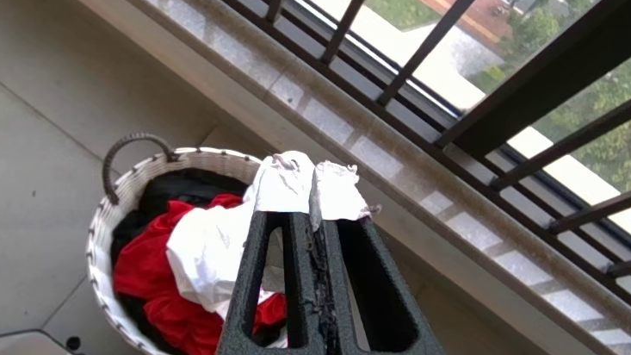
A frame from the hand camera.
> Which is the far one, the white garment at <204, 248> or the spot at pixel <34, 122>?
the spot at pixel <34, 122>
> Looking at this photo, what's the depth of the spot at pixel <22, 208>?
93.3 cm
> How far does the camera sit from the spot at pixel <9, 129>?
96.6 cm
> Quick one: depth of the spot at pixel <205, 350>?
70.7 cm
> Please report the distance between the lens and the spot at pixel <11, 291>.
89.0 cm
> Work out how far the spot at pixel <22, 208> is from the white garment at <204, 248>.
47.7 cm
